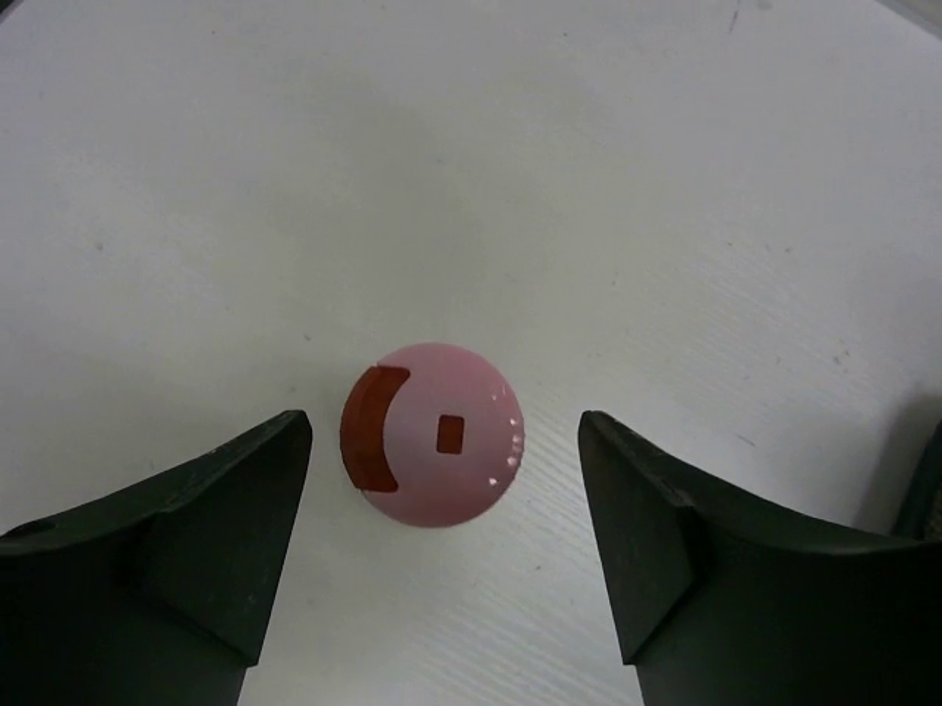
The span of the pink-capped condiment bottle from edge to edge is 5 cm.
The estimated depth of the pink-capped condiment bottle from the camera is 14 cm.
